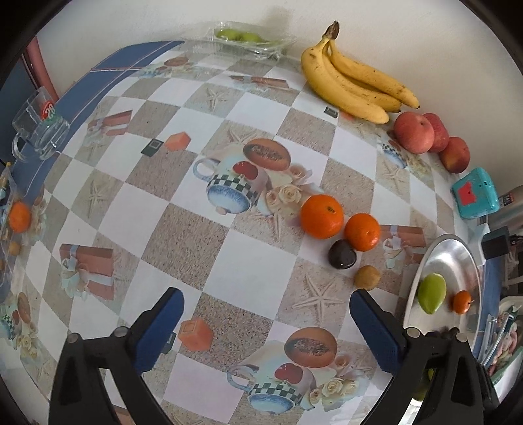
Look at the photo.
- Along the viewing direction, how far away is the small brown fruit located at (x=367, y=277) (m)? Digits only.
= 0.16
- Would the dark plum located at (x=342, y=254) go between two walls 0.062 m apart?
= Yep
